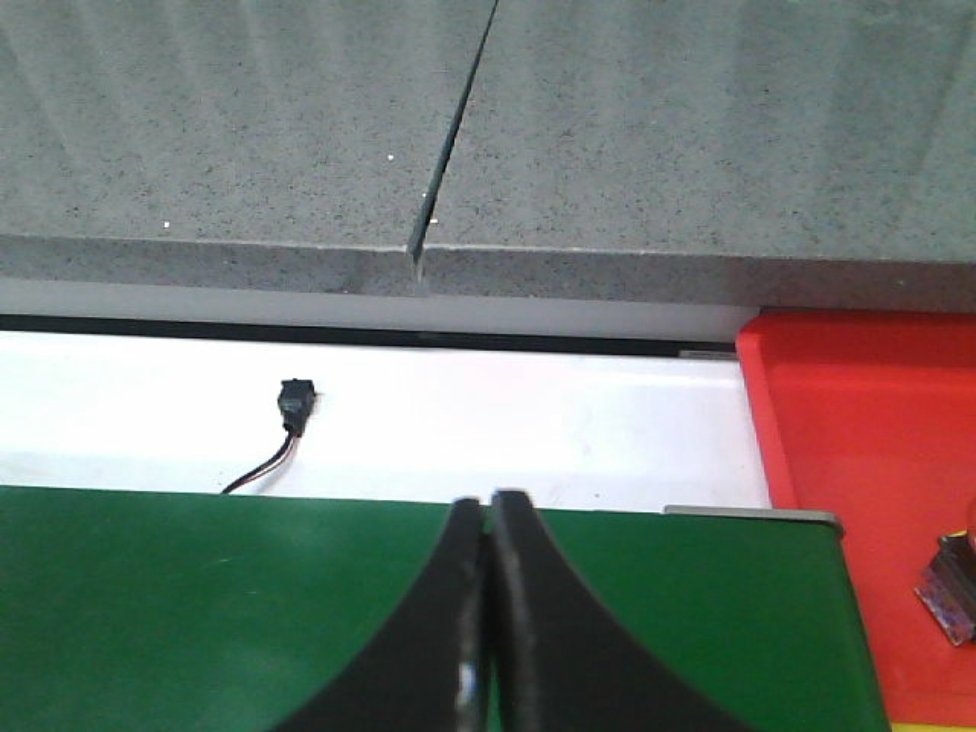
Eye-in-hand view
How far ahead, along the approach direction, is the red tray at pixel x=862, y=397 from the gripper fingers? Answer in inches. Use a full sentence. The approach-axis offset between the TCP and the red tray at pixel x=862, y=397 is 13.7 inches.
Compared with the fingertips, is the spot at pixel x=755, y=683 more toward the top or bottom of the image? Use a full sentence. The spot at pixel x=755, y=683 is closer to the bottom edge than the fingertips.
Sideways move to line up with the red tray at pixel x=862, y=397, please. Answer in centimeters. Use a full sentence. The left-right offset of the red tray at pixel x=862, y=397 with respect to the end effector is 23.7 centimeters right.
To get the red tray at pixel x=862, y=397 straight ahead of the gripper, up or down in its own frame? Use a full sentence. In the gripper's frame, pointing straight at the red tray at pixel x=862, y=397 requires the gripper to move down.
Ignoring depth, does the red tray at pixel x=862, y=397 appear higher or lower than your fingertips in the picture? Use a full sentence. In the picture, the red tray at pixel x=862, y=397 appears higher than the fingertips.
